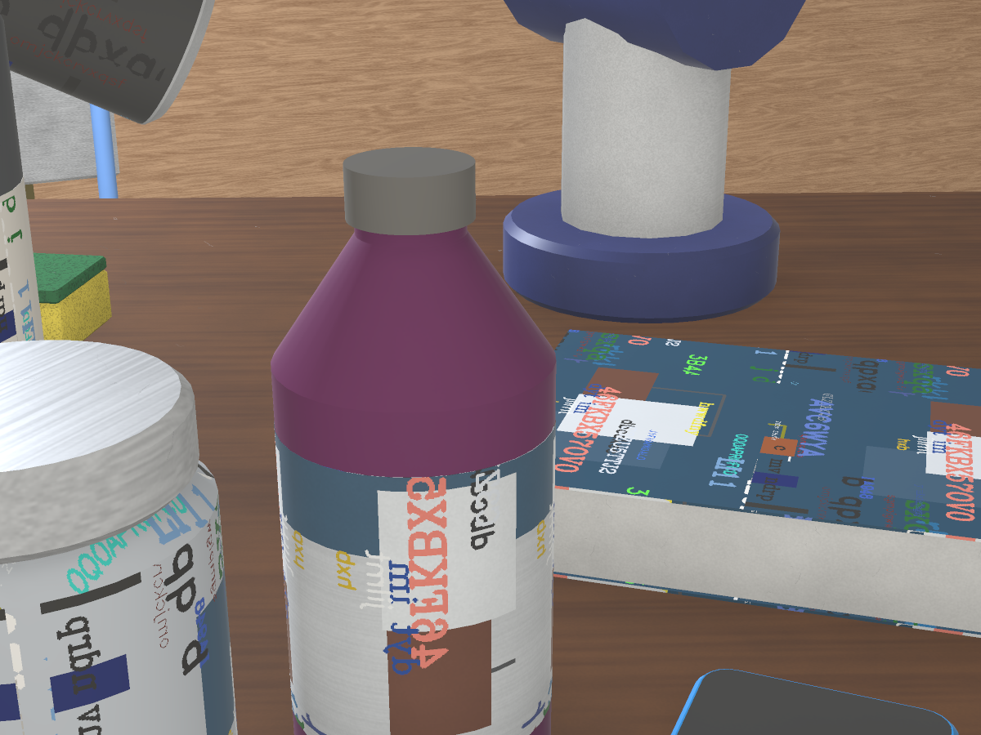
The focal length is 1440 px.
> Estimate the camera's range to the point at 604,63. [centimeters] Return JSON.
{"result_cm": 67.5}
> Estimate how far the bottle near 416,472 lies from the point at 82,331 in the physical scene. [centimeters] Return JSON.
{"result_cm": 38.8}
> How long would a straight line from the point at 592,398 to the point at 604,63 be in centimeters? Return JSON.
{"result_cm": 22.2}
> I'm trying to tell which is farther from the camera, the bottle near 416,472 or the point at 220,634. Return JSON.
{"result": "bottle near 416,472"}
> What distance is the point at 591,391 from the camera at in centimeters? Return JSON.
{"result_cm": 52.2}
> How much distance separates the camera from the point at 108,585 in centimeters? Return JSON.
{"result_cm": 21.9}
